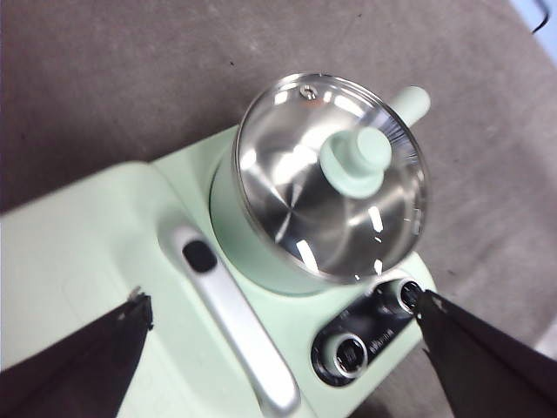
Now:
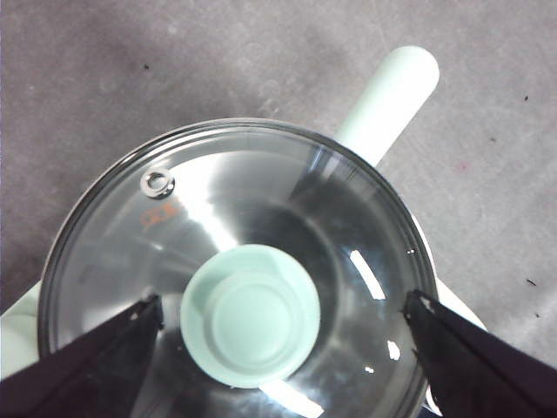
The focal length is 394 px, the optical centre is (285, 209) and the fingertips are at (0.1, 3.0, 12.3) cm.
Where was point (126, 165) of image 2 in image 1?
[289, 82]
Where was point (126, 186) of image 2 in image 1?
[291, 90]
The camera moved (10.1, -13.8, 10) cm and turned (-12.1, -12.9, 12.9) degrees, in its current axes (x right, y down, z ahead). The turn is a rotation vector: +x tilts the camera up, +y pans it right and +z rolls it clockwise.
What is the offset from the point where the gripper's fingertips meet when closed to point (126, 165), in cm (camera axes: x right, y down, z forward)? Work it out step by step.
Match in image 1: (289, 82)
Lens distortion: small
With the camera's turn undone = (289, 82) rotated by (12.1, 12.9, -12.9) degrees = (341, -30)
Disparity in x = 341 − 126 = 215 px
Pixels from centre = 341 − 285 = 56 px
Depth = (focal length × move right − pixels from centre × move ahead) ÷ disparity = (394 × 10.1 − 56 × 10) ÷ 215 = (3979.4 − 560) ÷ 215 = 3419.4 ÷ 215 = 15.9 cm
Right of the camera = (x − centre x) × depth ÷ focal length = (126 − 285) × 15.9 ÷ 394 = -6.4 cm
Down from the camera = (y − centre y) × depth ÷ focal length = (165 − 209) × 15.9 ÷ 394 = -1.8 cm
Offset = (right, down, depth) − fingertips = (-6.4, -1.8, 15.9) − (0.1, 3.0, 12.3) = (-6.5, -4.8, 3.6) cm
If I closed now, would that point be between the fingertips? no
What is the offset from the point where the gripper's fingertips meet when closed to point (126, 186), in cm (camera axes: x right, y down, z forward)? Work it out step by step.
Match in image 1: (291, 90)
Lens distortion: small
With the camera's turn undone = (291, 90) rotated by (12.1, 12.9, -12.9) degrees = (345, -21)
Disparity in x = 345 − 126 = 219 px
Pixels from centre = 345 − 285 = 60 px
Depth = (focal length × move right − pixels from centre × move ahead) ÷ disparity = (394 × 10.1 − 60 × 10) ÷ 219 = (3979.4 − 600) ÷ 219 = 3379.4 ÷ 219 = 15.4 cm
Right of the camera = (x − centre x) × depth ÷ focal length = (126 − 285) × 15.4 ÷ 394 = -6.2 cm
Down from the camera = (y − centre y) × depth ÷ focal length = (186 − 209) × 15.4 ÷ 394 = -0.9 cm
Offset = (right, down, depth) − fingertips = (-6.2, -0.9, 15.4) − (0.1, 3.0, 12.3) = (-6.3, -3.9, 3.1) cm
If I closed now, would that point be between the fingertips? no
